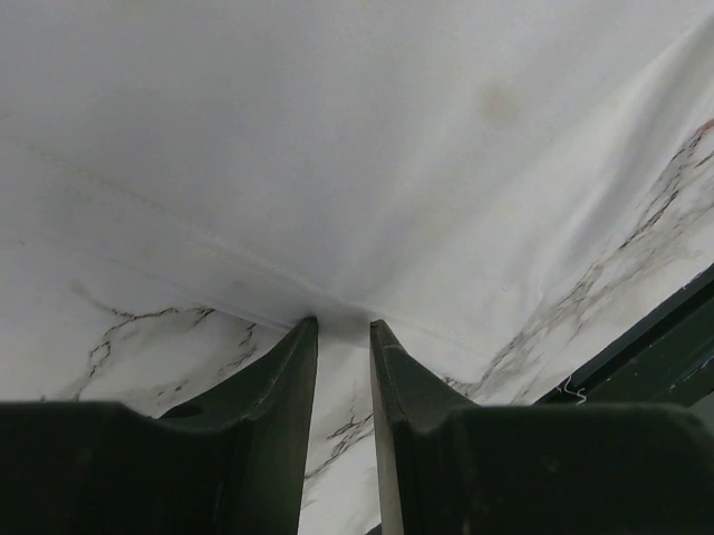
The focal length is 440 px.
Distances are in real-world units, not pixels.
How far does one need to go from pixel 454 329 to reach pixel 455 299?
0.017 meters

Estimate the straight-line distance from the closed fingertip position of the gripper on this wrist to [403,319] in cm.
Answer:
2.8

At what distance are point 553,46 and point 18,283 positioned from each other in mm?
153

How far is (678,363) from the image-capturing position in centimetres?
27.5

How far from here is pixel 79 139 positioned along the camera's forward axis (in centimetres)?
9.5

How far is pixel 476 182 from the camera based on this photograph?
0.450 ft

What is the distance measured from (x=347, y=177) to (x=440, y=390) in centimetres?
6.4

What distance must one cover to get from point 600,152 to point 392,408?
0.122m

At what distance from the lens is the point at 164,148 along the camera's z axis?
0.332 feet

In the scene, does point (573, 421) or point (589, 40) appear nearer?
point (573, 421)

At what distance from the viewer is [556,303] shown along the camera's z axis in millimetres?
192

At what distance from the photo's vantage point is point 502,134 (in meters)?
0.129

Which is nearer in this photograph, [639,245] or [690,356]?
[639,245]

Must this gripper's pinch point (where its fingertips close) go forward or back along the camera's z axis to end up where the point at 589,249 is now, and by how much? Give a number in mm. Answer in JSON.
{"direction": "forward", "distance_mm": 27}

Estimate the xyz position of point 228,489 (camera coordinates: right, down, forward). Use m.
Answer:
(-0.018, 0.029, 0.058)

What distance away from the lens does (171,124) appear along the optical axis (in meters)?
0.099

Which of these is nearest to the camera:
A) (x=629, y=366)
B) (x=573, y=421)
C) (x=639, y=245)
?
(x=573, y=421)

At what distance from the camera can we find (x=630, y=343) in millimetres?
246

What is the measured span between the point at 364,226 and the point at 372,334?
3.3cm

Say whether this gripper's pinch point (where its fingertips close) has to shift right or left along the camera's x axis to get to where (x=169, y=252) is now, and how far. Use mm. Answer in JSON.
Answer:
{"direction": "left", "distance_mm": 45}

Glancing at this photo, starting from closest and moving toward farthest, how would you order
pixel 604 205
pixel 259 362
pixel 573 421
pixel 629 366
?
pixel 573 421
pixel 259 362
pixel 604 205
pixel 629 366

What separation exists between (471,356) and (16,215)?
6.65 inches

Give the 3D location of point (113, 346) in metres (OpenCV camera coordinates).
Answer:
(-0.074, 0.022, 0.130)

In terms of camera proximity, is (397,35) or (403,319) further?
(403,319)

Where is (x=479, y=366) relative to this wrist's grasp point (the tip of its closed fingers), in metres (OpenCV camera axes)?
(0.062, 0.025, 0.054)

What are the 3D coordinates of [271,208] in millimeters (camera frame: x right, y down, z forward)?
(-24, -17, 120)

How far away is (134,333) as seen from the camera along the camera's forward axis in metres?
0.130
